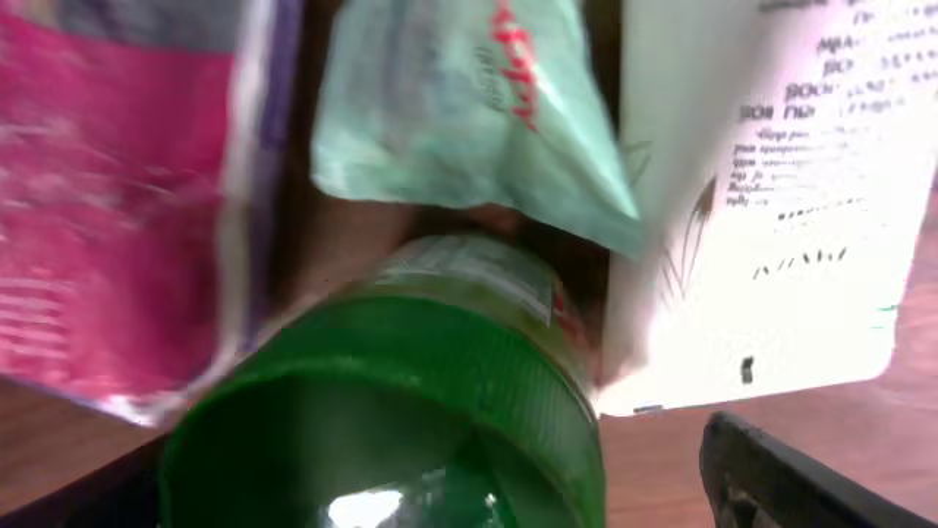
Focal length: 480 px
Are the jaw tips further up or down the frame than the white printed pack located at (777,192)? down
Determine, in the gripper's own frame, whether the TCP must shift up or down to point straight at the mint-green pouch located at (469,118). up
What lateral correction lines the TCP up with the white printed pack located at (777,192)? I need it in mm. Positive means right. +56
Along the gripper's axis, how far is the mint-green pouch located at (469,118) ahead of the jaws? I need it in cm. 1.7
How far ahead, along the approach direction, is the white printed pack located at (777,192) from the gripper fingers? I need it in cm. 1.0
